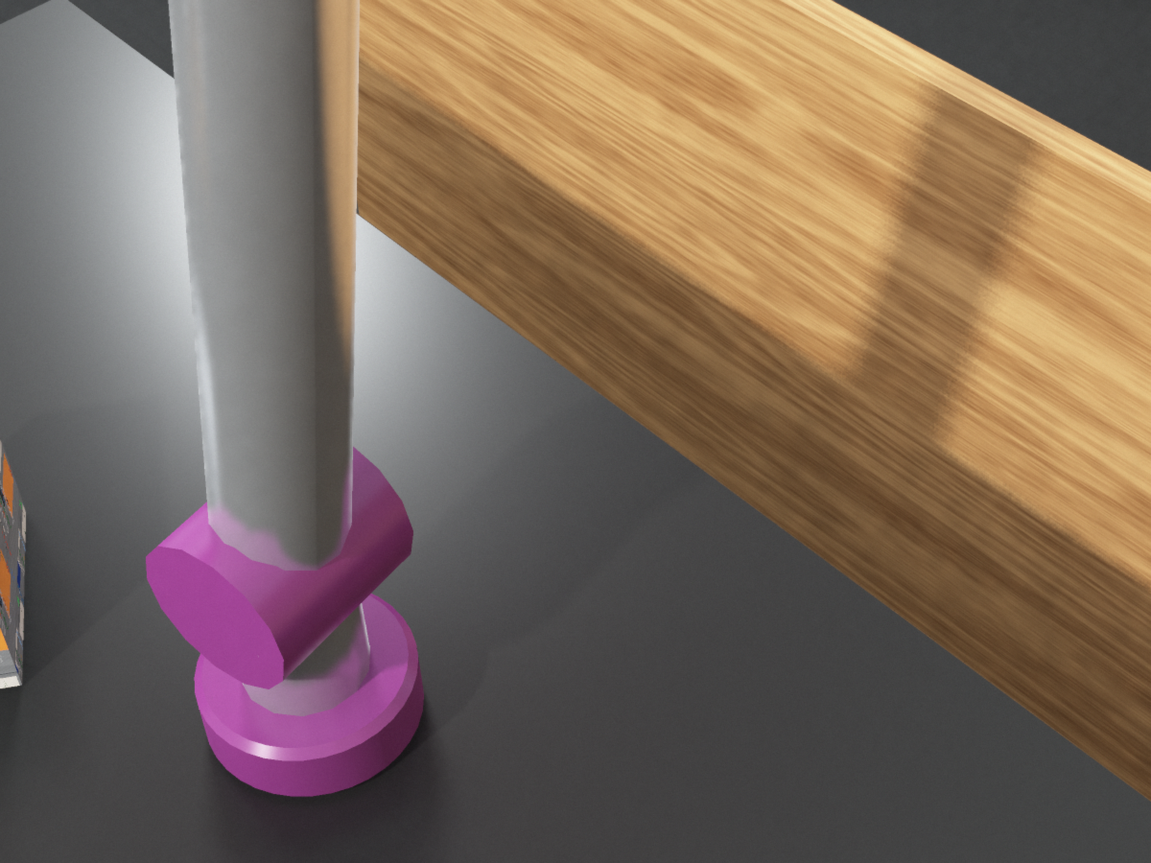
Camera-to-spot at <329, 594> range (centimeters)? No need to be exact. Leave out the unit. 84
What's the z-distance of the spot at <271, 664> from the camera (centimeters)? No need to be exact. Leave out the unit. 84
The spot at <395, 521> and the spot at <706, 197>: distance (centimeters)? No need to be exact. Leave out the unit. 50
which one closer to camera, the spot at <395, 521> or the spot at <437, 298>? spot at <395, 521>
Looking at this photo, what's the depth of the spot at <706, 197> (centimeters)? No need to be exact. Leave out the unit. 130
Is the camera closer to the spot at <91, 545> than to the spot at <243, 656>? No
